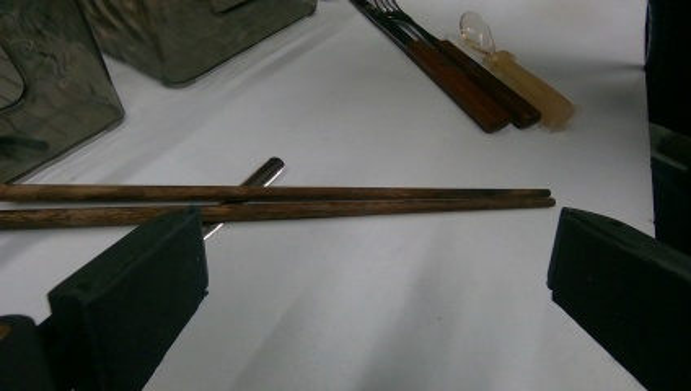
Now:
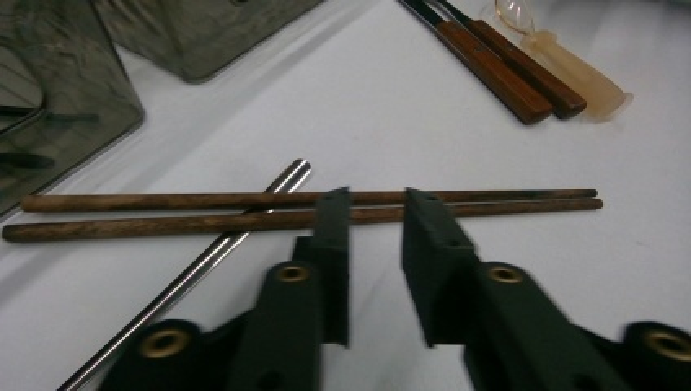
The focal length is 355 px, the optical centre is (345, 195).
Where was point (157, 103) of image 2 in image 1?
[136, 104]
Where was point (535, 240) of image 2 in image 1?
[494, 233]
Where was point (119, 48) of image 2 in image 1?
[103, 52]
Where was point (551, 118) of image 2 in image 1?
[510, 127]
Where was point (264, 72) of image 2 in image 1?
[243, 80]
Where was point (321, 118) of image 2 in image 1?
[296, 122]
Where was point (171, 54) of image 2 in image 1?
[153, 59]
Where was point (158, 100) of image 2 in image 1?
[138, 101]
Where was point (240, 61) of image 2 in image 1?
[220, 69]
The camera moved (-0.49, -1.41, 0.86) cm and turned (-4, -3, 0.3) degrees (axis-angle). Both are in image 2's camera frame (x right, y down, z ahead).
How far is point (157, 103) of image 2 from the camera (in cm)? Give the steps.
Same point in image 1: (136, 104)
Lens distortion: small
Without the rotation = (136, 104) rotated by (4, 3, -0.3) degrees = (156, 81)
Parallax in y = 81 - 103 = -22 px
Pixels from centre = 81 - 195 = -114 px
Depth = (focal length × move down - pixels from centre × move ahead) / parallax = (355 × (-1.41) - (-114) × 0.86) / (-22) = (-500.55 - (-98.04)) / (-22) = -402.51 / (-22) = 18.3 cm
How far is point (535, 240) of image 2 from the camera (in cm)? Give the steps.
Same point in image 1: (494, 233)
Lens distortion: small
Without the rotation = (494, 233) rotated by (4, 3, -0.3) degrees = (516, 208)
Parallax in y = 208 - 240 = -32 px
Pixels from centre = 208 - 195 = 13 px
Depth = (focal length × move down - pixels from centre × move ahead) / parallax = (355 × (-1.41) - 13 × 0.86) / (-32) = (-500.55 - 11.18) / (-32) = -511.73 / (-32) = 16.0 cm
